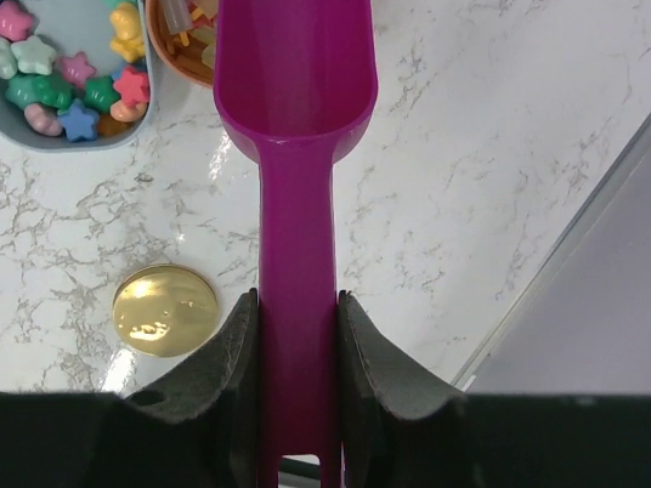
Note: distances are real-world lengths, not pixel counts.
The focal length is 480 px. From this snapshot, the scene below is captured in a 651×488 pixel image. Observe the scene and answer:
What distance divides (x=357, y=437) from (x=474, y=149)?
340mm

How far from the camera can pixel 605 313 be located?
453 millimetres

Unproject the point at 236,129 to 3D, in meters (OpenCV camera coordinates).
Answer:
(-0.027, -0.035, 0.144)

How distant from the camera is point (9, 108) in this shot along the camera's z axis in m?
0.286

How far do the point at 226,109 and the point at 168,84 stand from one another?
19.7cm

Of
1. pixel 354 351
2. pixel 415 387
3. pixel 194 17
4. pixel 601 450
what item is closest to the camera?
pixel 601 450

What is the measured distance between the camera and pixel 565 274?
48.6cm

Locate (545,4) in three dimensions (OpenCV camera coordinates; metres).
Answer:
(0.163, -0.178, 0.352)

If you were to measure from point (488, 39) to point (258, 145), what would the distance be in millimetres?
285

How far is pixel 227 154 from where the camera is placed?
0.349 metres

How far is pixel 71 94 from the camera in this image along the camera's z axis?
296 millimetres

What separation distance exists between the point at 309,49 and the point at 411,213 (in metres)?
0.253

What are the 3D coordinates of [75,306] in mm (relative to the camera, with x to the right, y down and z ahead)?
(-201, 50, 374)

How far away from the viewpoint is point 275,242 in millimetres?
131

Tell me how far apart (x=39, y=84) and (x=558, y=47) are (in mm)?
370

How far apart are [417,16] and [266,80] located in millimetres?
221

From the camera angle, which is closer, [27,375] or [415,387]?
[415,387]

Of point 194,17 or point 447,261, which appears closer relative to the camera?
point 194,17

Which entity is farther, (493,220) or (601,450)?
(493,220)

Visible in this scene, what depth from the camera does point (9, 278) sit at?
0.353m

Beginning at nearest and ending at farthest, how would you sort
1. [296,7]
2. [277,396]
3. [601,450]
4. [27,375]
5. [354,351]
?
[601,450]
[354,351]
[277,396]
[296,7]
[27,375]

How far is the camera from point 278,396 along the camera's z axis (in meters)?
0.122

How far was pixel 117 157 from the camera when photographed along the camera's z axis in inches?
13.08
